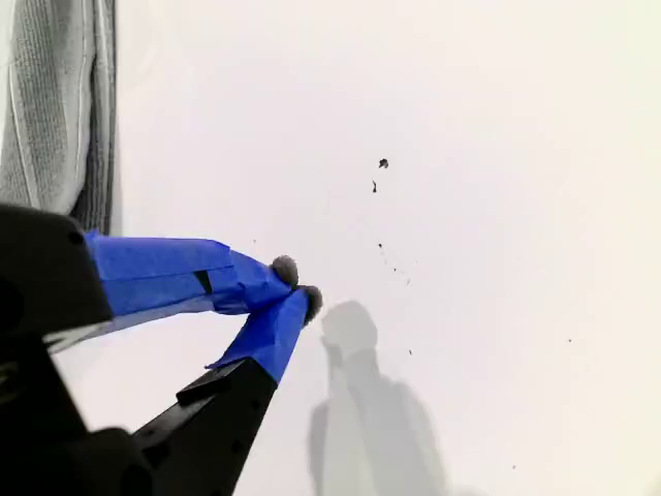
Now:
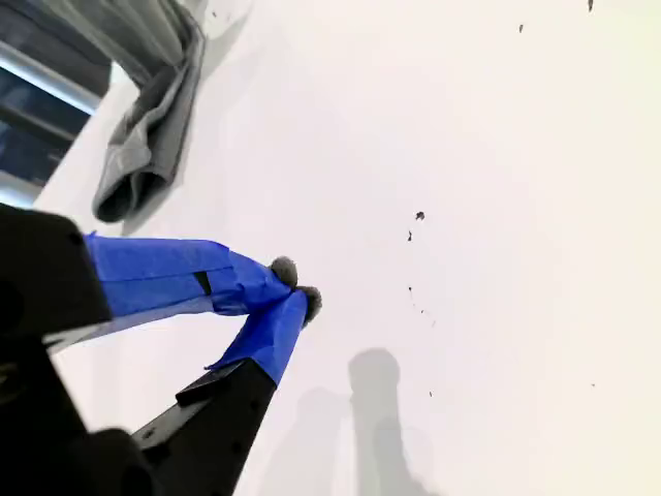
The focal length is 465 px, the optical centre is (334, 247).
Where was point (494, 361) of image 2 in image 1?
[473, 318]
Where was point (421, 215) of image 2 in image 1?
[385, 163]
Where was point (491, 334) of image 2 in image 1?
[468, 290]
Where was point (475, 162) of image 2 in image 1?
[440, 98]
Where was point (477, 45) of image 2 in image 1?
out of view
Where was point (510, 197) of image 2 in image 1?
[481, 139]
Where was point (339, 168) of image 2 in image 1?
[286, 106]
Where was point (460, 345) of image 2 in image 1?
[437, 303]
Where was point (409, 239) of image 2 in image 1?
[374, 190]
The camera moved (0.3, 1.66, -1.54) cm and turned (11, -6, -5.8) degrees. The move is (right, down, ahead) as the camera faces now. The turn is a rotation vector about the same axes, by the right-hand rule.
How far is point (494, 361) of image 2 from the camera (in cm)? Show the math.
Same point in image 1: (473, 318)
Lens distortion: small
Without the rotation = (473, 318) rotated by (-11, 6, 5.8) degrees = (524, 436)
Shift in y = 436 - 361 = 75 px
Pixels from centre = 436 - 247 = 189 px
Depth = (focal length · move down - pixels from centre · move ahead) / shift = (465 · 1.66 - 189 · (-1.54)) / 75 = (771.9 - (-291.06)) / 75 = 1062.96 / 75 = 14.2 cm
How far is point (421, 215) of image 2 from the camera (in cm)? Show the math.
Same point in image 1: (385, 163)
Lens distortion: small
Without the rotation = (385, 163) rotated by (-11, 6, 5.8) degrees = (438, 260)
Shift in y = 260 - 215 = 45 px
Pixels from centre = 260 - 247 = 13 px
Depth = (focal length · move down - pixels from centre · move ahead) / shift = (465 · 1.66 - 13 · (-1.54)) / 45 = (771.9 - (-20.02)) / 45 = 791.92 / 45 = 17.6 cm
